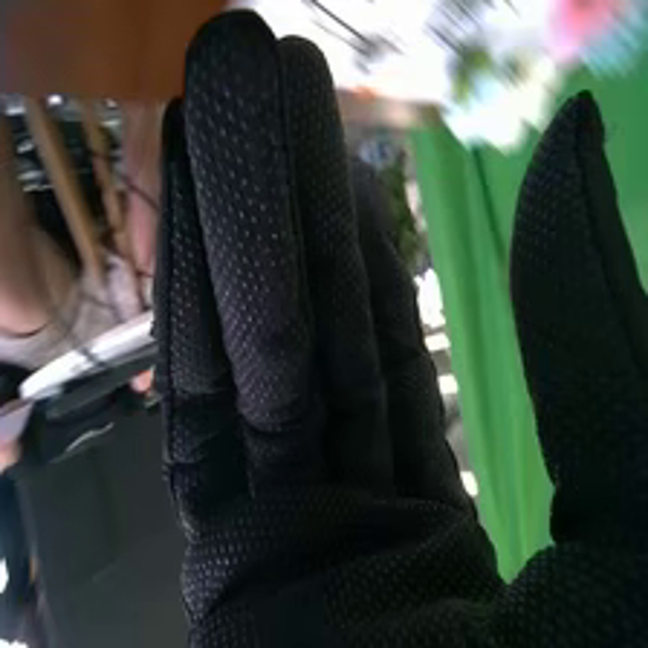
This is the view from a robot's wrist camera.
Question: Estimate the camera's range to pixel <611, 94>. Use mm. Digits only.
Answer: 1017

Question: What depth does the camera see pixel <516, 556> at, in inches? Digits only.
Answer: 57.8

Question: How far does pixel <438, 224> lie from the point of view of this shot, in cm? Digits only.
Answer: 145.1

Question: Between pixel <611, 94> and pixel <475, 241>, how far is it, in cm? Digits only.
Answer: 50.7

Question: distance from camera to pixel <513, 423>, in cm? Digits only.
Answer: 138.1

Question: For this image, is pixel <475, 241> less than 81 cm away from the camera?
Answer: Nope

